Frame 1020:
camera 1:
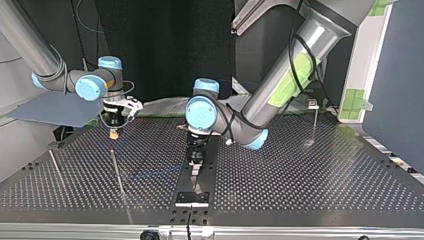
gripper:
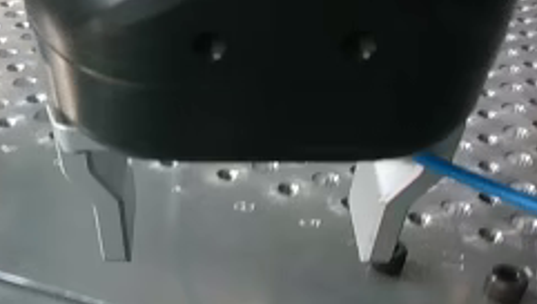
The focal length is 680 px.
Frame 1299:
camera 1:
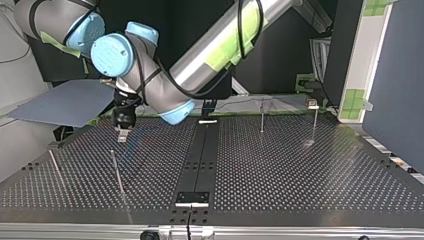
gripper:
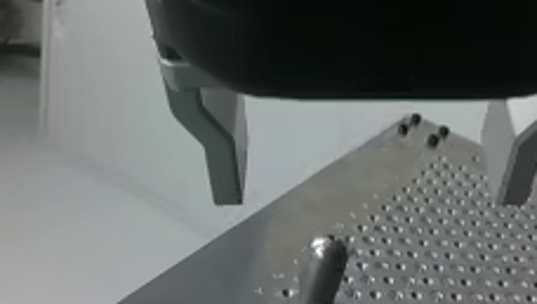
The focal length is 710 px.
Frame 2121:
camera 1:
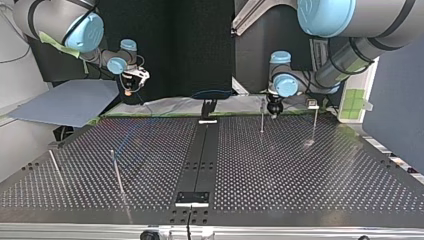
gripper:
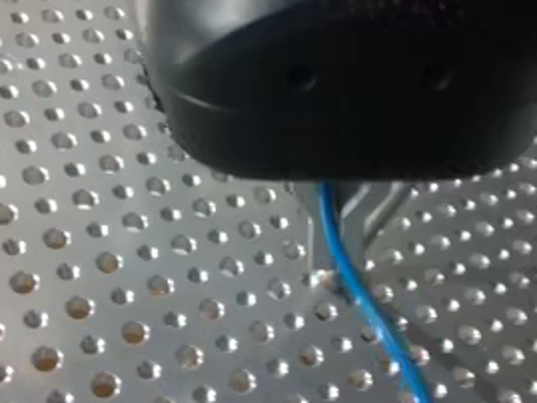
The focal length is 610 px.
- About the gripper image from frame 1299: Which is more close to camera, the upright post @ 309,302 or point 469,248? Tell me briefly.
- I'd say the upright post @ 309,302.
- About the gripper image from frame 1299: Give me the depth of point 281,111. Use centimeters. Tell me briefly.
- It's 134.9 centimetres away.
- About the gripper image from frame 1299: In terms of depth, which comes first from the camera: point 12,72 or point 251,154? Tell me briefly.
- Point 251,154 is nearer the lens.
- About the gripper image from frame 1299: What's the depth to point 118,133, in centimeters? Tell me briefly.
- The camera is 162.0 centimetres from point 118,133.
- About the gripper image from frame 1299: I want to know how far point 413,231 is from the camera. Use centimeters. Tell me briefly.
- About 50.6 centimetres from the camera.
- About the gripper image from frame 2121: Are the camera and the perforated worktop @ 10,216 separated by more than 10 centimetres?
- yes
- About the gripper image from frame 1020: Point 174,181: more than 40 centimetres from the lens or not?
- no
